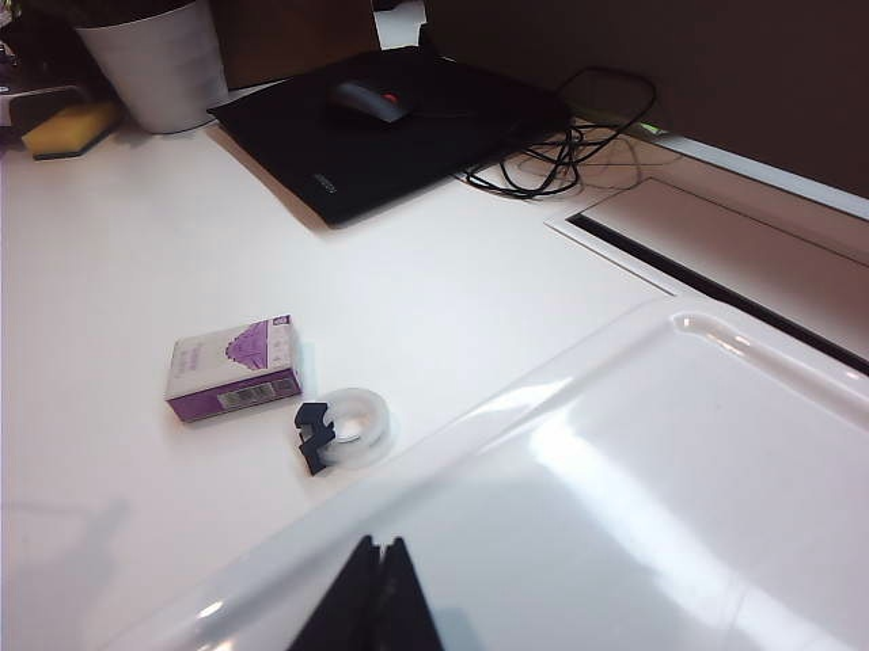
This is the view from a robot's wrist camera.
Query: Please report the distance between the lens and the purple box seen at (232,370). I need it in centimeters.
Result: approx. 36 cm
